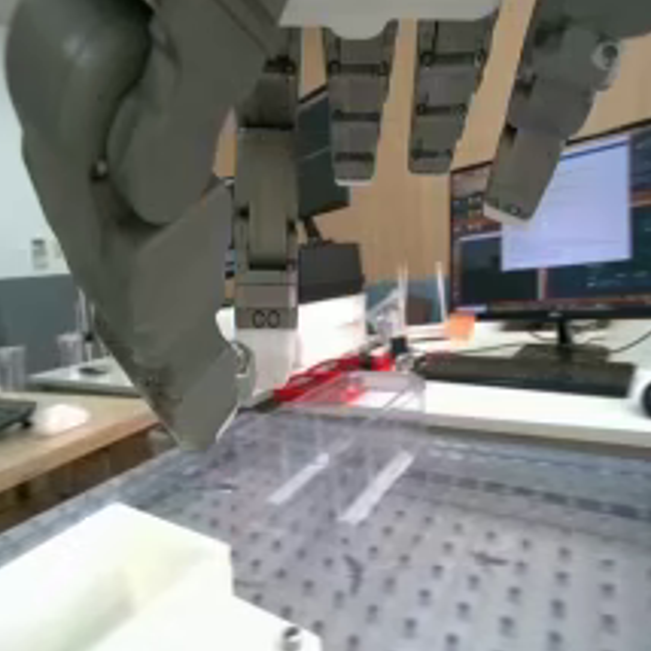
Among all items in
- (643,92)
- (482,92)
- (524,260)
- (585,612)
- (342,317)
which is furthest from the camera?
(482,92)

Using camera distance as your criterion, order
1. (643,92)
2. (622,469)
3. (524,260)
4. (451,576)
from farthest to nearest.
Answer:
(643,92), (524,260), (622,469), (451,576)

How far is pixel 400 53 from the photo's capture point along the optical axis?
9.380ft

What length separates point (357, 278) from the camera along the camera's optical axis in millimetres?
1510

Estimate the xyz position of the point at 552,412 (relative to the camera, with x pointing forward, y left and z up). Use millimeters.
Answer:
(720, -397, -115)

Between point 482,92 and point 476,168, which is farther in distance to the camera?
point 482,92

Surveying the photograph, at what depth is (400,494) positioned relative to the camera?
15.04 inches

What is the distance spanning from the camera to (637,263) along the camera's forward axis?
2.874 ft

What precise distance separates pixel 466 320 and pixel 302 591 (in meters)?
0.944

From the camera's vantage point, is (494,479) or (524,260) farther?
(524,260)

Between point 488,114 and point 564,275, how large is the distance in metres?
1.853

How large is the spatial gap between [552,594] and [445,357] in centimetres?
88.2

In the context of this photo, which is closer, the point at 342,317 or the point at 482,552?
the point at 482,552

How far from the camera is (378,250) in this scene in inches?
122.34

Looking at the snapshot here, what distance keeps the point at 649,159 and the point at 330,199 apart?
86.5cm

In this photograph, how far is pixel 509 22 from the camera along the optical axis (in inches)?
95.44

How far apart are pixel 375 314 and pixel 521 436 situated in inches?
24.98

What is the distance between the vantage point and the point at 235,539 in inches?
13.28

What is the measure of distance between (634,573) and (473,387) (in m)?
0.654

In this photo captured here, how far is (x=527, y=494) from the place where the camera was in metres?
0.352

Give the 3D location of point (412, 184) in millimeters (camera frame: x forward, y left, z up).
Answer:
(2897, -607, 746)

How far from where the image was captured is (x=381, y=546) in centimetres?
31.6

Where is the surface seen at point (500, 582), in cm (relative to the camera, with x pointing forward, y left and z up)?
(26.6, -11.3, -12.5)
